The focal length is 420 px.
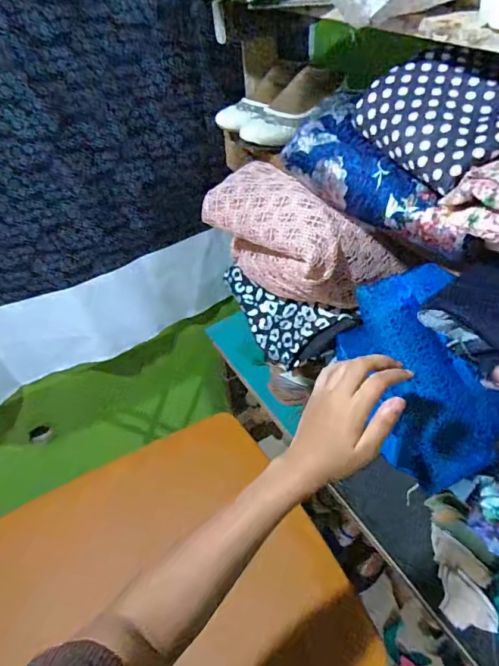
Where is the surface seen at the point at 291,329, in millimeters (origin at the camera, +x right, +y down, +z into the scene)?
(71, -6, 708)

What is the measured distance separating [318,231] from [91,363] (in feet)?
2.527

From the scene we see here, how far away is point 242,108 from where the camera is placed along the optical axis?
2.397 feet

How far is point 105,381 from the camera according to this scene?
1.188 m

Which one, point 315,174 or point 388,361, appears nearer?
point 388,361

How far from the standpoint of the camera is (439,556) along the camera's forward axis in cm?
68.5

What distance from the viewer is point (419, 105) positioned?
1.438ft

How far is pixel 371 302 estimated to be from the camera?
470 mm

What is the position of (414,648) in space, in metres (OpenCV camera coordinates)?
(0.421, 0.805, 1.066)

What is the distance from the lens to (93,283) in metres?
0.931

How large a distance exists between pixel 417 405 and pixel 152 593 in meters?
0.326

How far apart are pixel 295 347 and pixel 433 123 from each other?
37.5 centimetres

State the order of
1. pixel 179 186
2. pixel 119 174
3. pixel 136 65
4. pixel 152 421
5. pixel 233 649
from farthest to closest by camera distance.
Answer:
pixel 152 421, pixel 179 186, pixel 119 174, pixel 136 65, pixel 233 649

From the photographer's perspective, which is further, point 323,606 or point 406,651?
point 406,651

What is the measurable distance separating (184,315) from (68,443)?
52.3 centimetres

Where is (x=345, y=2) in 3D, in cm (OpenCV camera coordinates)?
(9.3, -31.8, 40.2)

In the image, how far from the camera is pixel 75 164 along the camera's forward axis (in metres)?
0.759

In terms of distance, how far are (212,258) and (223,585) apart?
832 mm

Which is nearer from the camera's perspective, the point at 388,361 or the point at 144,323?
the point at 388,361

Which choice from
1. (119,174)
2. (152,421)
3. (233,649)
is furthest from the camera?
(152,421)

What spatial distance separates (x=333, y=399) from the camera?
0.376m

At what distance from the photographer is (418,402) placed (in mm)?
469

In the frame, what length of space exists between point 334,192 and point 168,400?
984mm
